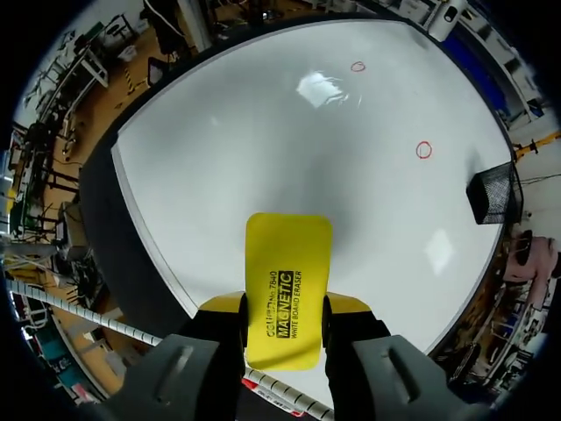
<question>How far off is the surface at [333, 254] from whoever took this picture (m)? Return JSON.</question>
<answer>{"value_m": 0.175}</answer>
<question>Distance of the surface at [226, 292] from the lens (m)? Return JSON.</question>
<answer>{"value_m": 0.169}</answer>
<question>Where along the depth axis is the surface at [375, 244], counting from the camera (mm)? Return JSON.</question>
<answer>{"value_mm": 177}</answer>
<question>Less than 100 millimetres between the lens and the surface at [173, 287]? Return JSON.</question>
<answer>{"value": false}</answer>
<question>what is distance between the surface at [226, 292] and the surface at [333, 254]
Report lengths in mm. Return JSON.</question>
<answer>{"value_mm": 114}</answer>
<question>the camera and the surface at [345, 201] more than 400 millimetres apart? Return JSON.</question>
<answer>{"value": false}</answer>
